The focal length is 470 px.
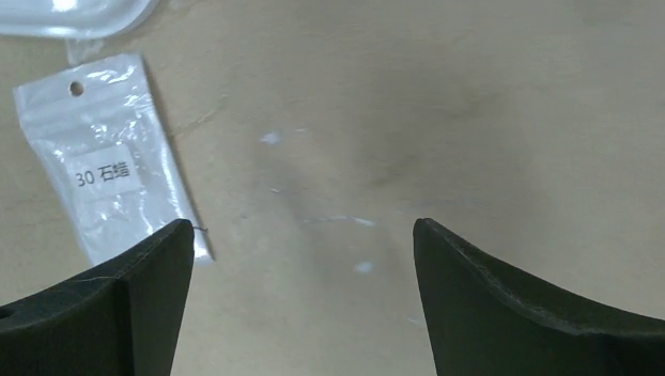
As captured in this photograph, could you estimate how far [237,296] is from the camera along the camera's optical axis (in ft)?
0.707

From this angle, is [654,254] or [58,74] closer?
[58,74]

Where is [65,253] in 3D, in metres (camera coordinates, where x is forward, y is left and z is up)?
(0.209, 0.124, -0.031)

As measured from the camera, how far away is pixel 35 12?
161 millimetres

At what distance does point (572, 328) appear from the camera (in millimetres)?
64

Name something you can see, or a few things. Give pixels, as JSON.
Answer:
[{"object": "clear packet", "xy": [108, 172]}]

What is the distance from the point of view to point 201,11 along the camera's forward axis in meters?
0.175

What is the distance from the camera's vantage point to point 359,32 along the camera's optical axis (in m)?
0.178

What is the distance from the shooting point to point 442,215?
7.95 inches

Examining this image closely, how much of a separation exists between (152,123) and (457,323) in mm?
141

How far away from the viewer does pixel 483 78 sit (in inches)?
7.21

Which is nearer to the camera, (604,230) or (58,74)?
(58,74)

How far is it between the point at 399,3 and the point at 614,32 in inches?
3.21

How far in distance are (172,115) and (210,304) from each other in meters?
0.090

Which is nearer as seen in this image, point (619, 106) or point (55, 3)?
point (55, 3)

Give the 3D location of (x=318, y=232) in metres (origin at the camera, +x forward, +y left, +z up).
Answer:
(0.205, 0.007, -0.019)

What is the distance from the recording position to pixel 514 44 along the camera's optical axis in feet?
0.588
